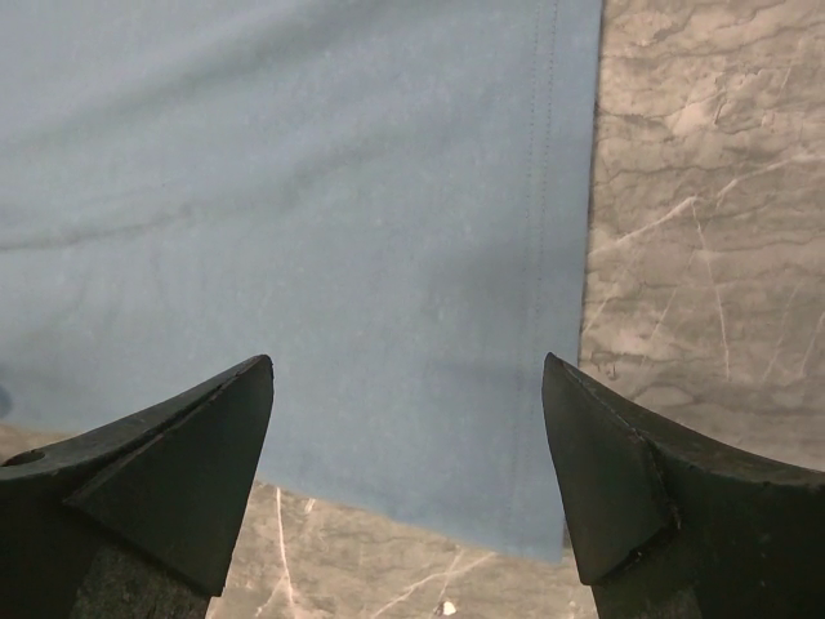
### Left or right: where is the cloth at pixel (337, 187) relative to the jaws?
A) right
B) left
B

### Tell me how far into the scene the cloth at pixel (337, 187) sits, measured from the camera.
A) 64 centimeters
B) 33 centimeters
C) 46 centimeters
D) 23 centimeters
D

